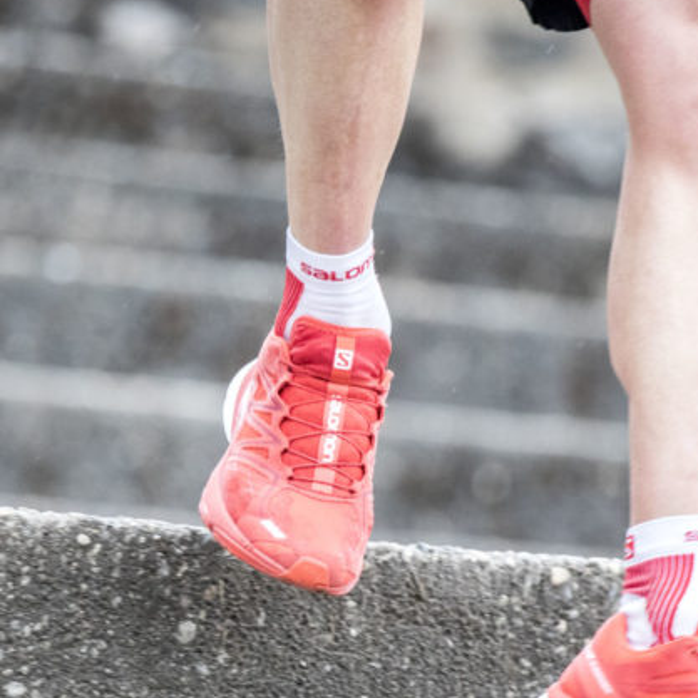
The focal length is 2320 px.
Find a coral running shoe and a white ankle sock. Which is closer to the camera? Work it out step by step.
Coral running shoe: pixel (303, 454), depth ≈ 160.2 cm
White ankle sock: pixel (678, 574), depth ≈ 143.7 cm
Depths: 143.7 < 160.2
Closer: white ankle sock
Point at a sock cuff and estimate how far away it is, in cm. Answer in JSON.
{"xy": [678, 536], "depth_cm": 144.0}
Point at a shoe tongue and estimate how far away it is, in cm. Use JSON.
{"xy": [340, 352], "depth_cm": 162.5}
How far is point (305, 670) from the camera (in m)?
1.657
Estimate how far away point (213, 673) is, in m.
1.637
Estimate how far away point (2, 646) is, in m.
1.614
